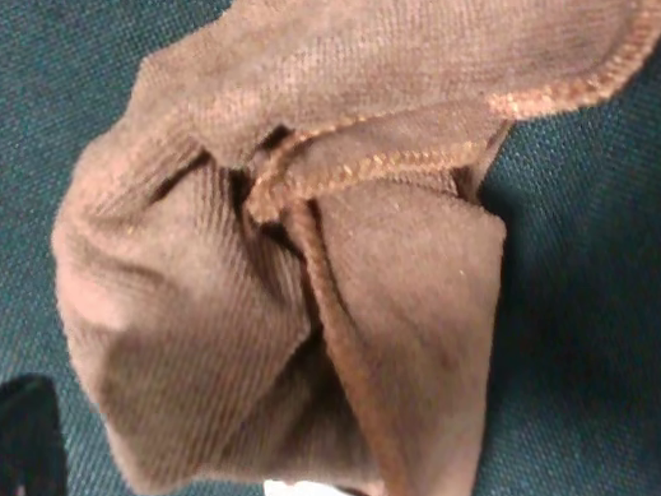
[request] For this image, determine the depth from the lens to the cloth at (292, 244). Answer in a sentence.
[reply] I'd estimate 0.165 m.
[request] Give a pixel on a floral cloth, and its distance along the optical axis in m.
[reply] I don't see the floral cloth anywhere in the frame.
